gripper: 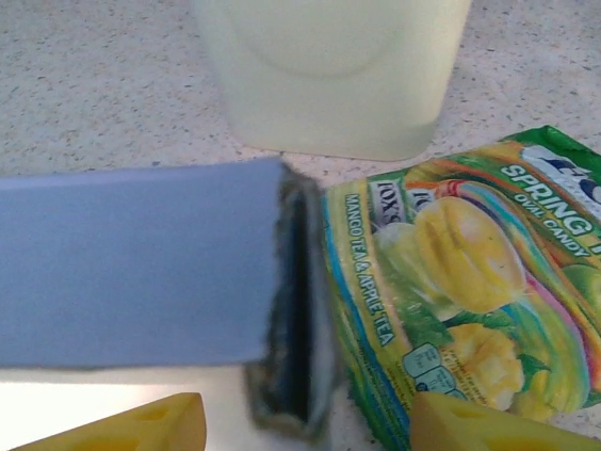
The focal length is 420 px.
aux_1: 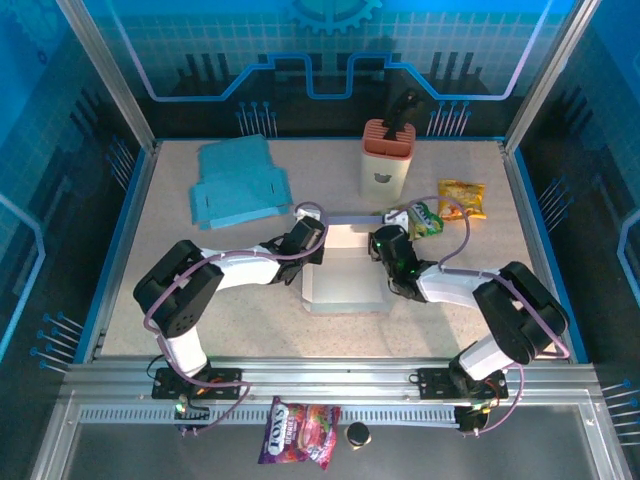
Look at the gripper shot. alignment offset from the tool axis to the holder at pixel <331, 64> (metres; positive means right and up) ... 0.011, 0.069
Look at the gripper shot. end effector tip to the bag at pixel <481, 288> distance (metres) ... 0.083
